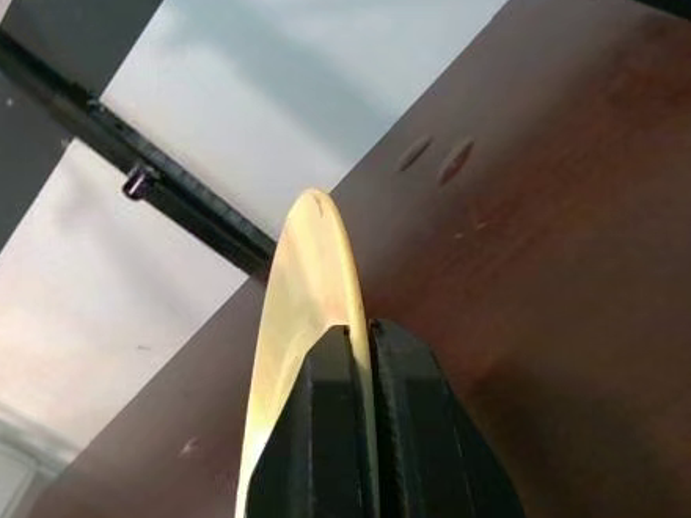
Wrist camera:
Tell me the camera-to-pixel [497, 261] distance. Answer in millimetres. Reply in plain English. The depth is 292mm.
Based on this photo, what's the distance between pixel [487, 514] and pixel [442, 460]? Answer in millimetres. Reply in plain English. The distance is about 7mm.
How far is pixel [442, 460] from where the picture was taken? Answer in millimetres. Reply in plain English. That's 72mm.
